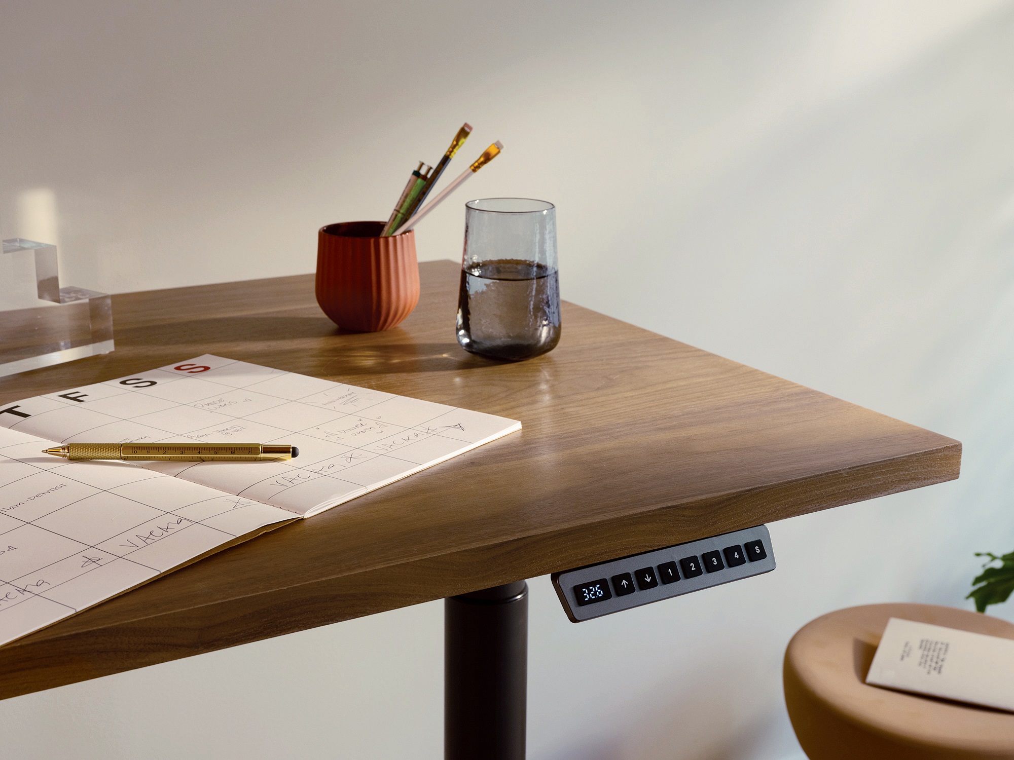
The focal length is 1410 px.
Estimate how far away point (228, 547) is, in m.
0.71
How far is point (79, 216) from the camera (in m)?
1.28
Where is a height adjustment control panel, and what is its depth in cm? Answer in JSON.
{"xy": [663, 573], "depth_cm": 80.0}
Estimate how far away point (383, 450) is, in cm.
81.7
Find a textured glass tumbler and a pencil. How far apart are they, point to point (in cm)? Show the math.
Textured glass tumbler: at (508, 278), depth: about 97.1 cm
Pencil: at (452, 186), depth: about 102.5 cm
Difference across the image: about 8.2 cm
Depth difference = 102.5 - 97.1 = 5.4 cm
Total distance = sqrt(difference across the image^2 + depth difference^2) = sqrt(8.2^2 + 5.4^2) = 9.8 cm
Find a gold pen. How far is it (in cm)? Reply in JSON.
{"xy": [174, 453], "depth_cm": 79.3}
